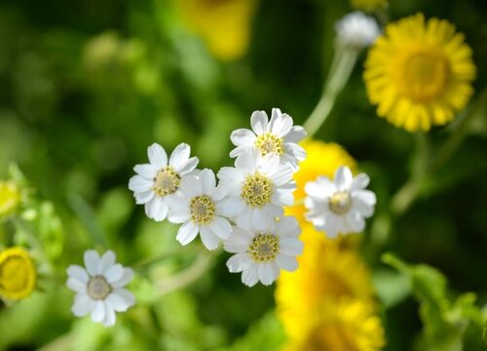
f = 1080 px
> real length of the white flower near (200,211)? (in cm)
1.4 centimetres
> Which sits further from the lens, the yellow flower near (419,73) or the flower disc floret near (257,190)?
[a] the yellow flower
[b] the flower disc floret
a
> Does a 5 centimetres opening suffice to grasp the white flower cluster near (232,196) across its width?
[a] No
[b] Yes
b
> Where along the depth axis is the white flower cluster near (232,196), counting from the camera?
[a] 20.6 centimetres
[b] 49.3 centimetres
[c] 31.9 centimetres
a
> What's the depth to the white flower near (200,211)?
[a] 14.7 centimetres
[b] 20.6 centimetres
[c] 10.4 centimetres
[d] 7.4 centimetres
b
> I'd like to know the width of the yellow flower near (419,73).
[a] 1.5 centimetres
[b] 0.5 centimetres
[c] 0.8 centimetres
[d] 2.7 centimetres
d
